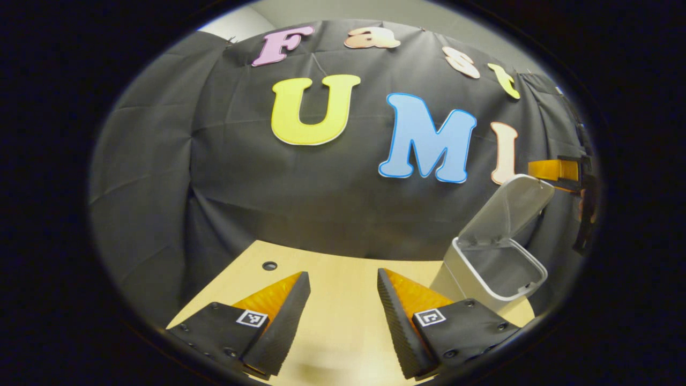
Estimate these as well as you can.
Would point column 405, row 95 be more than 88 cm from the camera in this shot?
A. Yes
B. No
B.
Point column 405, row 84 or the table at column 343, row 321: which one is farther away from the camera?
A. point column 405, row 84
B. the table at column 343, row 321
A.
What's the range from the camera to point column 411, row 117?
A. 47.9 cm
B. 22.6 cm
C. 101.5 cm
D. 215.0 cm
A.
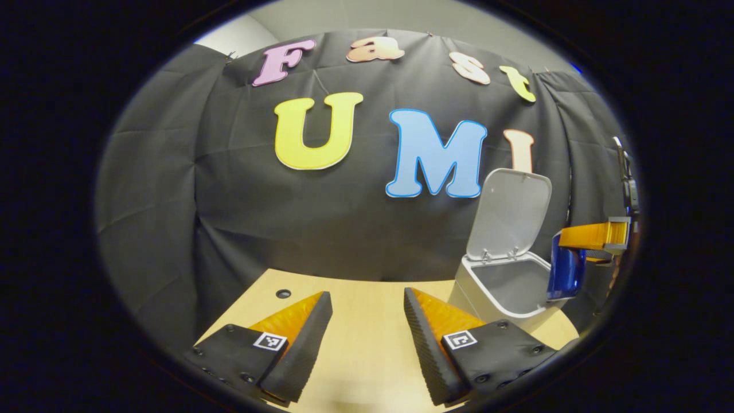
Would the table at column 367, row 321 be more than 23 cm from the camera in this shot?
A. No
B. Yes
B.
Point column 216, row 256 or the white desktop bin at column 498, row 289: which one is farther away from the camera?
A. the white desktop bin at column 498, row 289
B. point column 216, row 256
B.
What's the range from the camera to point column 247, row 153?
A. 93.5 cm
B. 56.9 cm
B.
